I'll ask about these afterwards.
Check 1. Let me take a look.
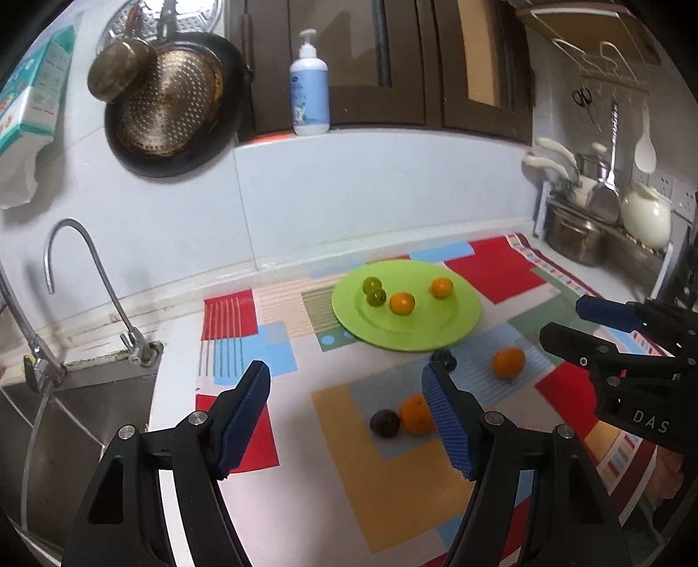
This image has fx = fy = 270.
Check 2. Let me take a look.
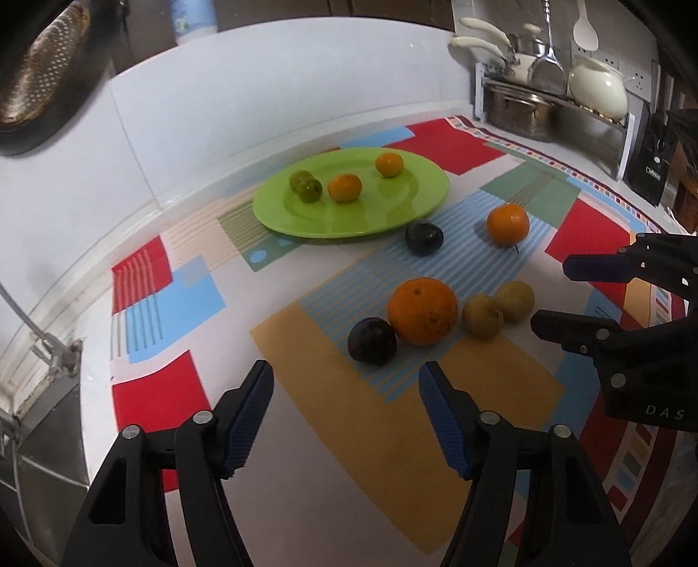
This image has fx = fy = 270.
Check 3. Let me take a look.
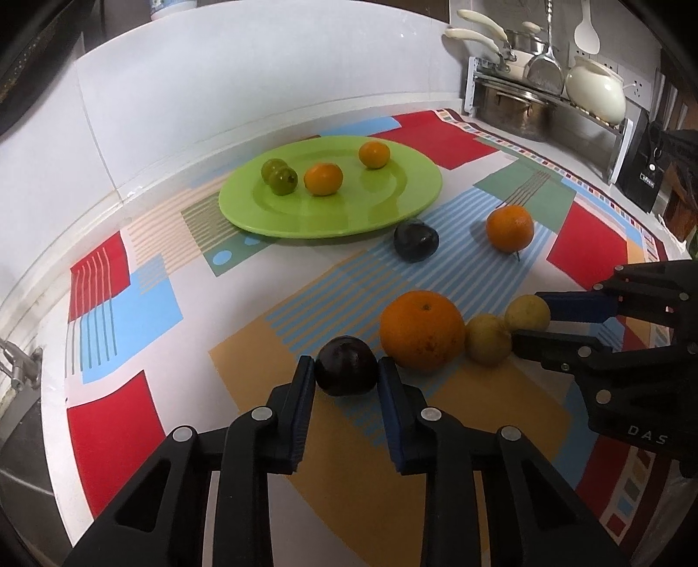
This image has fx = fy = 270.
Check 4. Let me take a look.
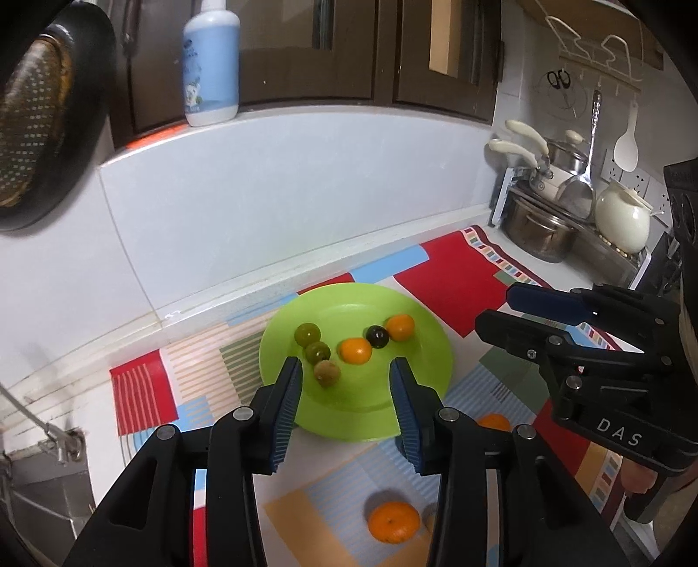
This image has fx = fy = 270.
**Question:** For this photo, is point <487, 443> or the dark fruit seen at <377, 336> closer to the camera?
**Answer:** point <487, 443>

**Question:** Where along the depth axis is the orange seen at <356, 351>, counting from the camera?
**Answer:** 0.282 m

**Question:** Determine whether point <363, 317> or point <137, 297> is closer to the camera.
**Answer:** point <137, 297>

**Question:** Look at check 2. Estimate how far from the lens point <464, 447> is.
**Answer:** 0.064 m

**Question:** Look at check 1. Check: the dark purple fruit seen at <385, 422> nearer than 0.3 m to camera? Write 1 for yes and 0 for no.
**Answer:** 1

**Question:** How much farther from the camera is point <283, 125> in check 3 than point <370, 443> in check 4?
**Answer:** 0.072 m

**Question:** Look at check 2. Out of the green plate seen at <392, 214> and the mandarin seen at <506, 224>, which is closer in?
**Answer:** the mandarin

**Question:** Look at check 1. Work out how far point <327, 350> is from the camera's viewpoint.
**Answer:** 0.336 m

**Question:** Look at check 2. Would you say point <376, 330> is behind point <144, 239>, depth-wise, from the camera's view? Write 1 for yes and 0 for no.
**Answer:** 0

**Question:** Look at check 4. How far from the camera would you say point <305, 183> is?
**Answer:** 0.299 m

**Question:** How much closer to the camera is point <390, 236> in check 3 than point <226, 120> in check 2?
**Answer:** 0.070 m

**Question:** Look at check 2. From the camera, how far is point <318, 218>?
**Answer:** 0.260 m

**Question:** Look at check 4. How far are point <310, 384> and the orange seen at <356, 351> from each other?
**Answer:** 0.061 m

